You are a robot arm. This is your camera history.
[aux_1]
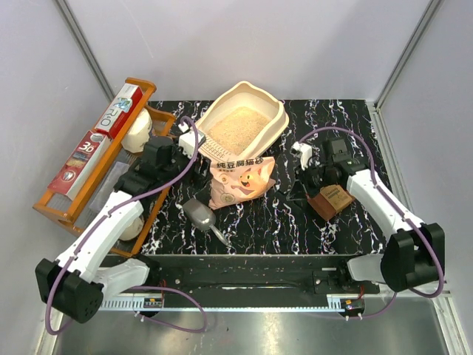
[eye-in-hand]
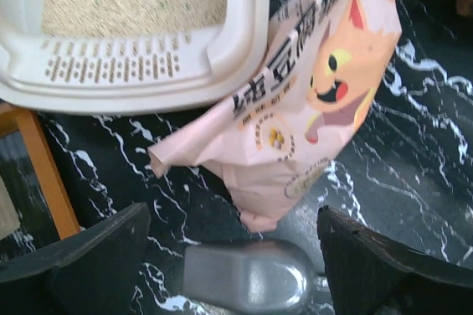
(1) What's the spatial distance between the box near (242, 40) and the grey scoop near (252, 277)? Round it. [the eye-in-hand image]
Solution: roughly 22 cm
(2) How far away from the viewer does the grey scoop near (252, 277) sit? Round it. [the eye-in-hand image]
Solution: roughly 31 cm
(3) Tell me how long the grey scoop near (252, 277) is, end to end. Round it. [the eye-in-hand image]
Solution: roughly 13 cm
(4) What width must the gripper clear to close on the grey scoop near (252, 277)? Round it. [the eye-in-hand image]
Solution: roughly 7 cm
